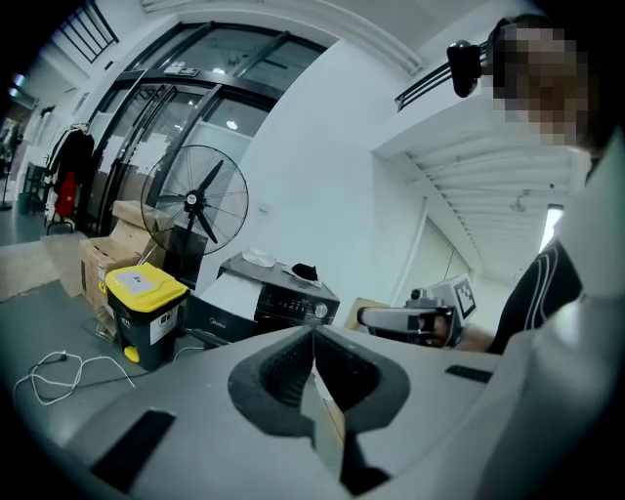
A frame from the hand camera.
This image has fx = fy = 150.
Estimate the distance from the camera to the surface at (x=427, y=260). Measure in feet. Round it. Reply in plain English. In this image, the depth of the surface at (x=427, y=260) is roughly 7 feet.
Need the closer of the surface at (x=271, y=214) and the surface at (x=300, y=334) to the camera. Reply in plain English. From the camera's viewpoint, the closer of the surface at (x=271, y=214) and the surface at (x=300, y=334) is the surface at (x=300, y=334).
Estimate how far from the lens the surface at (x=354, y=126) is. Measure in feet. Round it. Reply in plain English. The surface at (x=354, y=126) has a depth from the camera of 5 feet.
